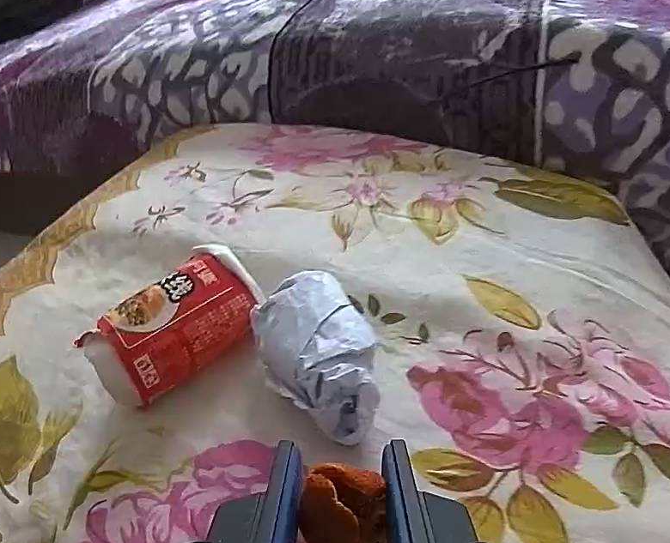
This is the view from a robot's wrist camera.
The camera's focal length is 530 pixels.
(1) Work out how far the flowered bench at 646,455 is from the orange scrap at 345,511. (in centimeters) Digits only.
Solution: 18
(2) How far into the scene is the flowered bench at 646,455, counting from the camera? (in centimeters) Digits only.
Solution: 21
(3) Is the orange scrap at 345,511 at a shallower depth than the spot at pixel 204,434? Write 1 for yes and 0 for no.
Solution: 1
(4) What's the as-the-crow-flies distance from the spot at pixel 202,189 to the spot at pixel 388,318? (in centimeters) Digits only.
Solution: 22
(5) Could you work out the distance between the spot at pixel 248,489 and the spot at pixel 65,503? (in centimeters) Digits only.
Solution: 11
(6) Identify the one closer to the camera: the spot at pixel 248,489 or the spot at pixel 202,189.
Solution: spot at pixel 248,489
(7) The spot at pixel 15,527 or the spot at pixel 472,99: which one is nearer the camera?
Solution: spot at pixel 15,527
